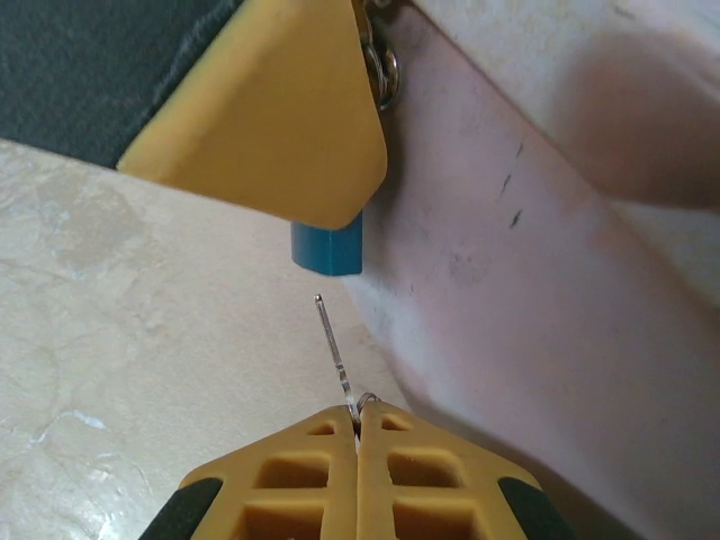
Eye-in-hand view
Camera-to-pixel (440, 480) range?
around 7.4 cm
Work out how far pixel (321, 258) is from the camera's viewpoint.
around 8.4 cm
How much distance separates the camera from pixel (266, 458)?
around 7.1 cm
